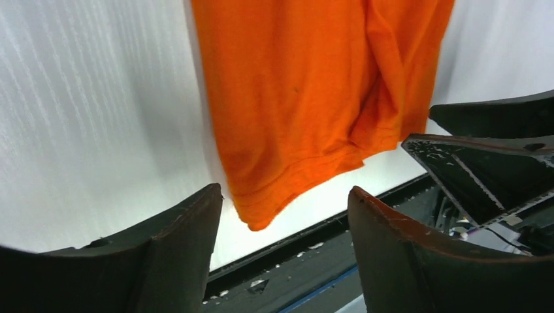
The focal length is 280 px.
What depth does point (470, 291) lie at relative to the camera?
5.3cm

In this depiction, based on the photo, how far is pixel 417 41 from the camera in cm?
19.8

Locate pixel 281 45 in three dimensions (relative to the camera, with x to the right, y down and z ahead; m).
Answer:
(0.000, -0.063, 0.159)

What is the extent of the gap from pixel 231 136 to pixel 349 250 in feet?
0.659

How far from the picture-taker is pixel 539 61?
352mm

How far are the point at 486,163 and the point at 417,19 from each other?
0.357ft

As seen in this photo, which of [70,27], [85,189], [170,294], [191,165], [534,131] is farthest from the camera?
[534,131]

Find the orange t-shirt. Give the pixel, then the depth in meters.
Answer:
(307, 98), 0.183 meters

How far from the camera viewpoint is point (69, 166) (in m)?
0.132

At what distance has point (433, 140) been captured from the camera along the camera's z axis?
206 mm

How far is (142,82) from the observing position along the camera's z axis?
13.3cm

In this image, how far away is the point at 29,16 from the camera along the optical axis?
105 millimetres

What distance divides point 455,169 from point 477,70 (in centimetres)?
14.5

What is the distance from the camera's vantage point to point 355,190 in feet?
0.450

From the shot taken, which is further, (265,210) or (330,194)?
(330,194)

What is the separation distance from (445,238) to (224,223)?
146mm

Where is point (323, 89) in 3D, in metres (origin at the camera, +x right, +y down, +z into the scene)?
(0.027, -0.044, 0.187)

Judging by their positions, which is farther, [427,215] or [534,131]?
[427,215]
